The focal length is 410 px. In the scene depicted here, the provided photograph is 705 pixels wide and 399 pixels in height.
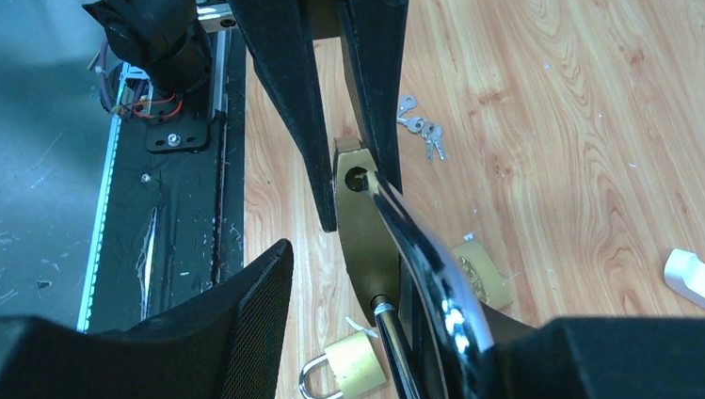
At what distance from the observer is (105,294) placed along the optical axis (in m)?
0.397

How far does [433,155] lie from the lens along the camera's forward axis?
17.04 inches

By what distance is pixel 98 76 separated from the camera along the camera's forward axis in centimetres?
50.1

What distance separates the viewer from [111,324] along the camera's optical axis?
38.6 centimetres

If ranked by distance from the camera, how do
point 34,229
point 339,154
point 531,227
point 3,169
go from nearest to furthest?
point 339,154 → point 531,227 → point 34,229 → point 3,169

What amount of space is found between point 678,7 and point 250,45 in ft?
1.973

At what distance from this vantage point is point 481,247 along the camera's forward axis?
377 millimetres

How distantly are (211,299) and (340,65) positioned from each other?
0.437 metres

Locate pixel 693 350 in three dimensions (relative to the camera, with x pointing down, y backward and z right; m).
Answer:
(0.012, -0.032, 0.027)

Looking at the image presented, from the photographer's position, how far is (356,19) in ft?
0.349

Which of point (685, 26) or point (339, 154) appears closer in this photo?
point (339, 154)

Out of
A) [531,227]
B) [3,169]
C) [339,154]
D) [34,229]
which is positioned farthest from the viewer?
[3,169]

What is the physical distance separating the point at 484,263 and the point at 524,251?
0.049m

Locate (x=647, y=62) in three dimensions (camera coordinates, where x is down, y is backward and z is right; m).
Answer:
(-0.159, -0.458, 0.342)

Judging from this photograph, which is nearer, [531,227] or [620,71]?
[531,227]

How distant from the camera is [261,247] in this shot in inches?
16.05

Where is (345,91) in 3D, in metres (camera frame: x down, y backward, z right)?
(-0.126, -0.472, -0.007)

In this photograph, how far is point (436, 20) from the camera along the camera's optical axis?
19.79 inches

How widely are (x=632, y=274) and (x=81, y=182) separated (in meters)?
0.573

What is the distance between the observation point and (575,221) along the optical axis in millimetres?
394

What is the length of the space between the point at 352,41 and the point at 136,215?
391 mm

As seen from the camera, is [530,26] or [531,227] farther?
[530,26]

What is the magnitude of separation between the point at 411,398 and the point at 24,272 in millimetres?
463
